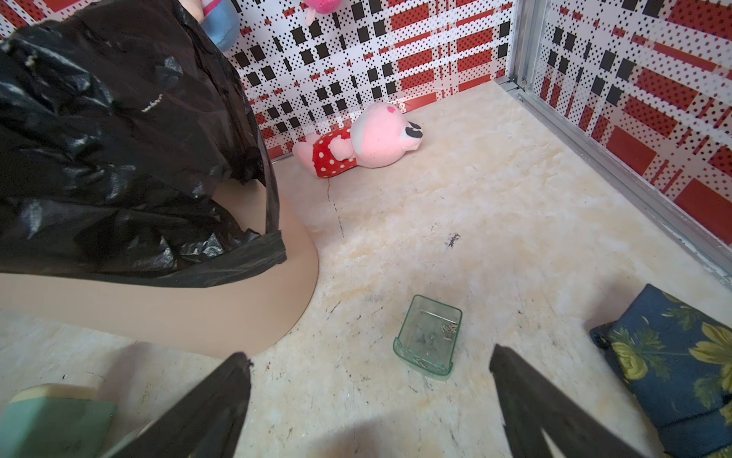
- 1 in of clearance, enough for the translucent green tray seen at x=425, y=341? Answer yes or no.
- no
